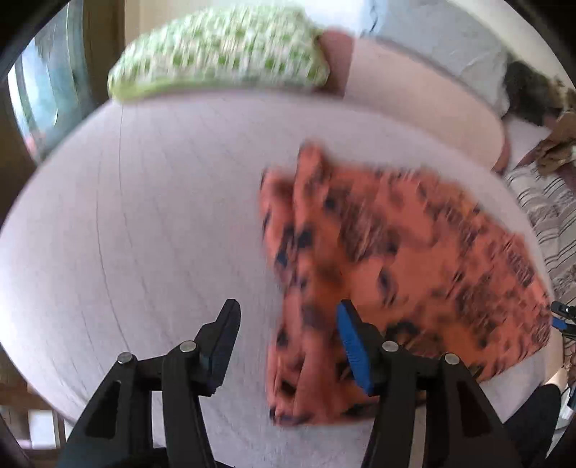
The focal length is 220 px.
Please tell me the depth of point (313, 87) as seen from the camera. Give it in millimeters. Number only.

436

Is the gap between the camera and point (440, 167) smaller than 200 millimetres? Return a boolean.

false

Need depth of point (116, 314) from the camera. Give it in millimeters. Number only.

122

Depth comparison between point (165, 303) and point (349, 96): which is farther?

point (349, 96)

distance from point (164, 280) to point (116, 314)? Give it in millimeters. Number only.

49

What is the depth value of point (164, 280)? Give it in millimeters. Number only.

144

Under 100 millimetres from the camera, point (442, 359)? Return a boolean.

true

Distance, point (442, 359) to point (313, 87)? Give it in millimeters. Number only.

570

